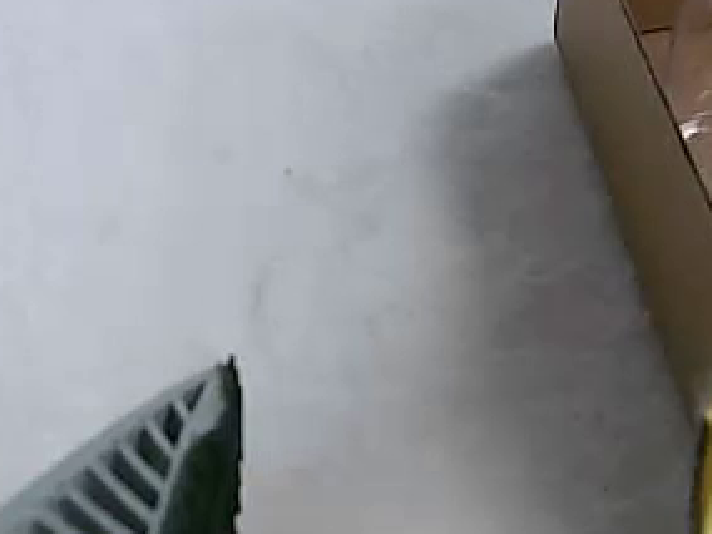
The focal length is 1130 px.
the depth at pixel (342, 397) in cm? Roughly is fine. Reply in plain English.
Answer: The distance from the camera to pixel (342, 397) is 25 cm.
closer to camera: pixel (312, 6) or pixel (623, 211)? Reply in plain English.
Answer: Weighing pixel (312, 6) against pixel (623, 211) for camera distance, the nearer is pixel (623, 211).
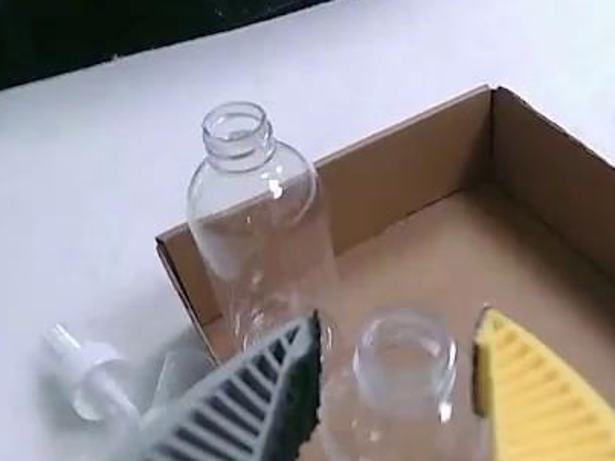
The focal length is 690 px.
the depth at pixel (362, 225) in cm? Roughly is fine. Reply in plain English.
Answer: The distance from the camera to pixel (362, 225) is 36 cm.
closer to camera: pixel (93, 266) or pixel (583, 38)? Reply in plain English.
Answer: Weighing pixel (93, 266) against pixel (583, 38) for camera distance, the nearer is pixel (93, 266).
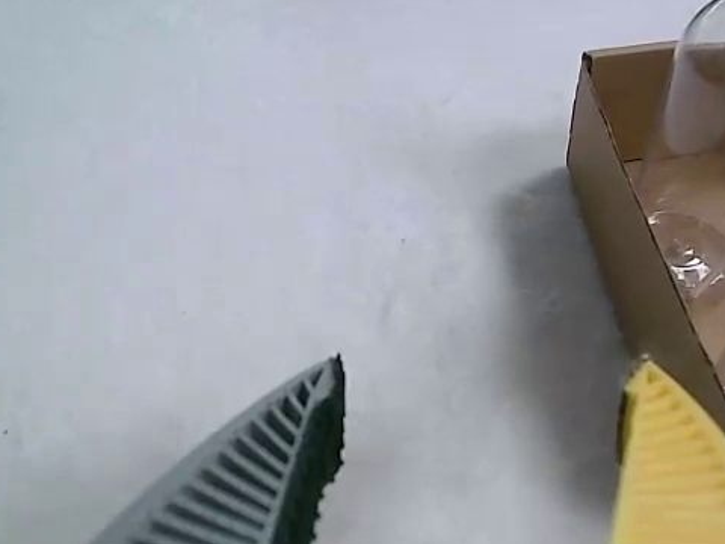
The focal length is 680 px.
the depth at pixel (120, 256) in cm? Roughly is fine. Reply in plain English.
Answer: The distance from the camera to pixel (120, 256) is 30 cm.
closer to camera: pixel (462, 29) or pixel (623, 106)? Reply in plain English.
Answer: Weighing pixel (462, 29) against pixel (623, 106) for camera distance, the nearer is pixel (623, 106).
